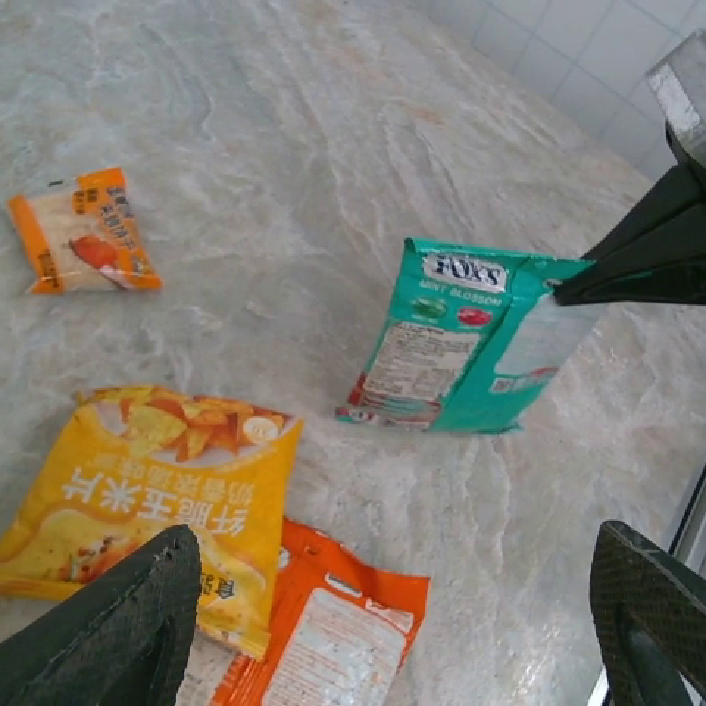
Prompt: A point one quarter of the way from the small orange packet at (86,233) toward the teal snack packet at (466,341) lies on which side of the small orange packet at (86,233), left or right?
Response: right

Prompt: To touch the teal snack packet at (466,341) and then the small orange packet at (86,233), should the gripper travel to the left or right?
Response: left

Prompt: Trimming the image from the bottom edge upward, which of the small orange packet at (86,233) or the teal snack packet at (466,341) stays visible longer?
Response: the small orange packet

